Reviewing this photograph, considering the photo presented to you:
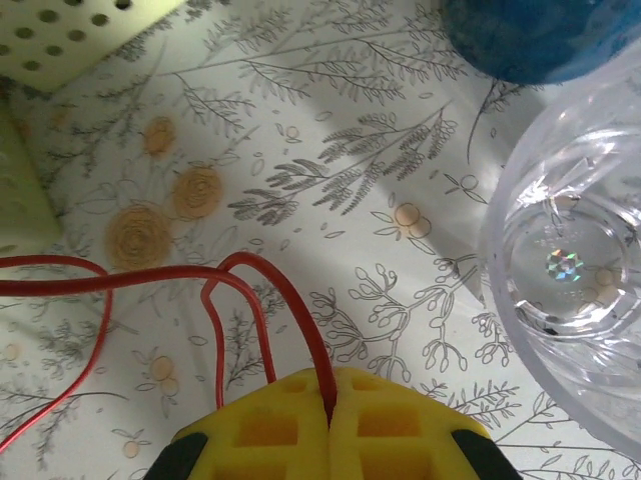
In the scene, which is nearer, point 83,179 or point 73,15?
point 73,15

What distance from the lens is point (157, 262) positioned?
0.645 feet

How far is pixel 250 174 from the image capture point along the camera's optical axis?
0.190m

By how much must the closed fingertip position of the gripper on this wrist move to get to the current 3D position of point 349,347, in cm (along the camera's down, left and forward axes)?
(1.2, -1.0, 7.8)

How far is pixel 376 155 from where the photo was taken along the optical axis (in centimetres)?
17.7

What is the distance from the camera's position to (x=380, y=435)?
0.072m

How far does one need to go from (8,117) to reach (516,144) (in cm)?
26.8

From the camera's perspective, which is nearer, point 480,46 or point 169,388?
point 480,46

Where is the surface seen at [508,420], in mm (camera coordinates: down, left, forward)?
(72, -74, 154)

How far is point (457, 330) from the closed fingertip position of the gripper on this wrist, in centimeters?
8.7

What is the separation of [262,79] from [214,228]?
7.8cm

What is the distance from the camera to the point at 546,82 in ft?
0.525

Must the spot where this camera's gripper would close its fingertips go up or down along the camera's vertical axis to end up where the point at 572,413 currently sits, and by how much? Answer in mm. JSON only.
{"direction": "down", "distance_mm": 32}

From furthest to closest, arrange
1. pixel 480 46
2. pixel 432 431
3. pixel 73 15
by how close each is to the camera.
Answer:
pixel 73 15, pixel 480 46, pixel 432 431

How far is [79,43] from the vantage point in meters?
0.198

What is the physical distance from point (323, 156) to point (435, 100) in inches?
2.19

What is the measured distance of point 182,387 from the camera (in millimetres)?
187

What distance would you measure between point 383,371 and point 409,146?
0.324 feet

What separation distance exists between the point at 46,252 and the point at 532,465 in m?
0.254

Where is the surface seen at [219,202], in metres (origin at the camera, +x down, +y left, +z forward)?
(-0.018, 0.051, 0.192)

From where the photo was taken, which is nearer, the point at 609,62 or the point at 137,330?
the point at 609,62

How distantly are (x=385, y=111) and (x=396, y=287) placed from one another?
0.261 feet

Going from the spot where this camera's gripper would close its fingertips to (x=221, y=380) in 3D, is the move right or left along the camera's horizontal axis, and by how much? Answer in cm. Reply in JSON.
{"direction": "left", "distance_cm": 4.9}

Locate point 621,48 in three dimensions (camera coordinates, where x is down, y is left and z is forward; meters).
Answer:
(-0.070, -0.110, 0.142)

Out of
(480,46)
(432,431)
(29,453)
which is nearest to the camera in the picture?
(432,431)

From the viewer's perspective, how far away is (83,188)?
211mm

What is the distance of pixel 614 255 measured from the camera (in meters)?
0.149
